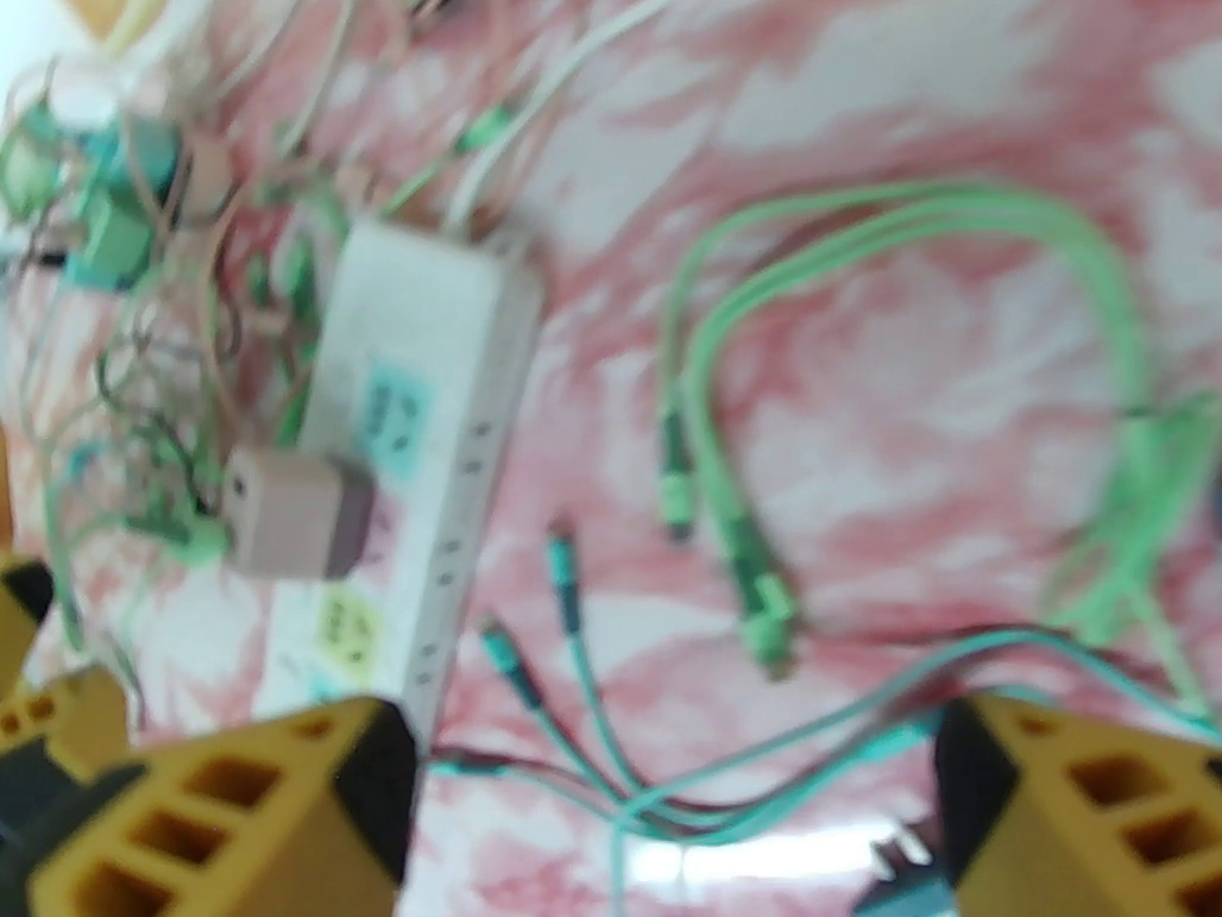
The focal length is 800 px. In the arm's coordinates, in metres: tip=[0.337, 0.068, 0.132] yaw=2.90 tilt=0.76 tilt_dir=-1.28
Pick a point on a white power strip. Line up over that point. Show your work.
White power strip: at (429, 330)
Spot straight below the gripper: (895, 609)
Offset right in the picture ≈ -0.137 m
Offset up in the picture ≈ 0.086 m
Picture right, in the arm's axes = (cos(yaw), sin(yaw)) = (cos(2.90), sin(2.90)) = (-0.971, 0.239)
Picture up, in the arm's axes = (-sin(yaw), cos(yaw)) = (-0.239, -0.971)
Move = offset right × picture right + offset up × picture up = -0.137 × (-0.971, 0.239) + 0.086 × (-0.239, -0.971) = (0.112, -0.116) m
Goal = tip + move = (0.337, 0.068) + (0.112, -0.116) = (0.449, -0.048) m
Distance to move = √(0.112² + (-0.116)²) = 0.161 m
Already lined up (within 0.02 m)? 0.161 ≥ 0.02, so no
